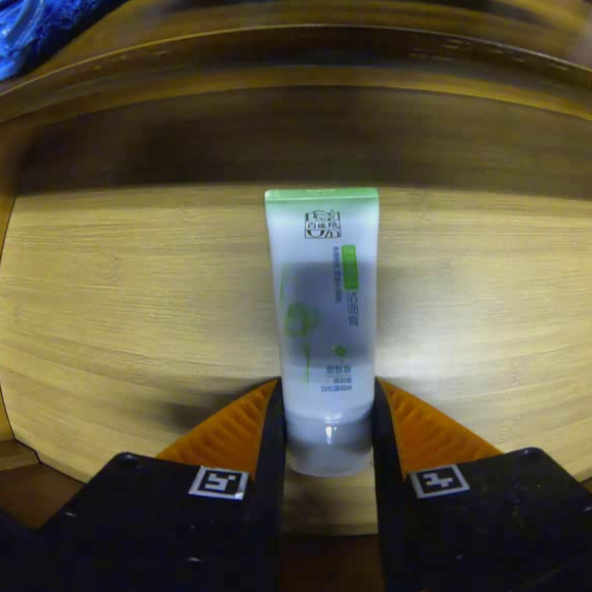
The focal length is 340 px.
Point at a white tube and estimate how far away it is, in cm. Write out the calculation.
Pixel: (323, 308)
Edges: (278, 333), (376, 333)
Size in pixels = 376 − 278 = 98 px
True size ≈ 3.7 cm
Depth = focal length × true size ÷ size in pixels = 340 × 3.7 ÷ 98 = 12.8 cm
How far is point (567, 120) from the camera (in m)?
0.192
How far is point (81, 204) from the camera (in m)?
0.173
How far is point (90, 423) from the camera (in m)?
0.138
